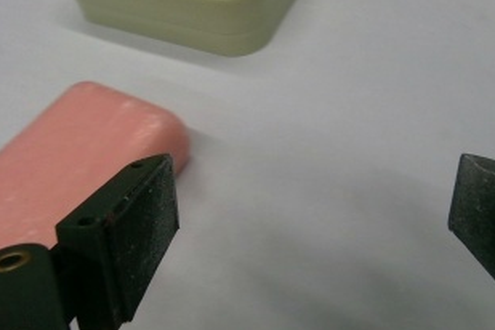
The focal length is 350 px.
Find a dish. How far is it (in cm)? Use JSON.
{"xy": [186, 5], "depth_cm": 16.9}
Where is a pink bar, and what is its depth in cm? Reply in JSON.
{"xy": [58, 167], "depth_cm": 11.8}
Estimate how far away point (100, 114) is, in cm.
12.8
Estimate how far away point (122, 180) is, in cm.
7.9
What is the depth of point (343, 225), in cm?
13.4
